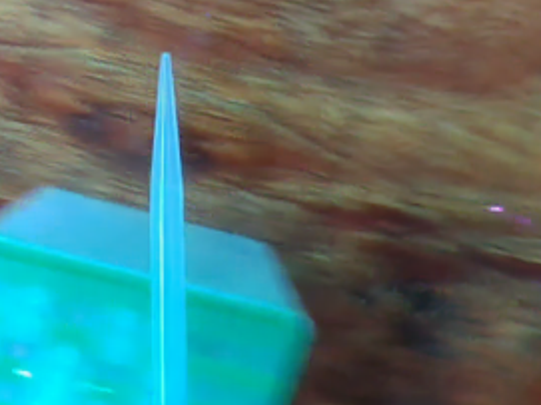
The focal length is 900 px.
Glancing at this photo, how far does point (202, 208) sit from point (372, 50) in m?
0.112

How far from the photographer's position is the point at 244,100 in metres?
0.437

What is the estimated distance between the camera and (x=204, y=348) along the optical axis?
0.319 meters

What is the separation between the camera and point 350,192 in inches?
17.72

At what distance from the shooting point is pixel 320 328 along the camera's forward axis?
462mm

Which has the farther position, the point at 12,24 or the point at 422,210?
the point at 422,210

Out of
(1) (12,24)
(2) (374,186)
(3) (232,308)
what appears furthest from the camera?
(2) (374,186)

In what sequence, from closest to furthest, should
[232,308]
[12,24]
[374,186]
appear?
[232,308] < [12,24] < [374,186]

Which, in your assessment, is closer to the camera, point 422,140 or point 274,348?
point 274,348

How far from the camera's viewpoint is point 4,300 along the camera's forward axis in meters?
0.309

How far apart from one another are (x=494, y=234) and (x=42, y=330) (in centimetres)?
24.3

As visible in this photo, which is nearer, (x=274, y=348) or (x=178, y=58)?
(x=274, y=348)

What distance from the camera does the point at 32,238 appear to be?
32.5cm

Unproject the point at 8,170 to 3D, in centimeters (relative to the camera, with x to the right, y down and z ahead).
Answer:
(-12.9, -1.6, 43.4)

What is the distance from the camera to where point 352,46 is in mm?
436

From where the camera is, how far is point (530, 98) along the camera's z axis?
1.468ft

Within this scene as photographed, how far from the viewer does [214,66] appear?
1.419 feet

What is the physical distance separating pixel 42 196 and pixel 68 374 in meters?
0.129

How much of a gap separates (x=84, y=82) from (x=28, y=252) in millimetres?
140

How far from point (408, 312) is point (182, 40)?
17.6 centimetres

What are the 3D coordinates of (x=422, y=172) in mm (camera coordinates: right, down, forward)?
(74, -15, 451)

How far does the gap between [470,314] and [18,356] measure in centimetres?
24.5

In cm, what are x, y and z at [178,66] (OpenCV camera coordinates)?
(-4.4, -6.5, 43.1)
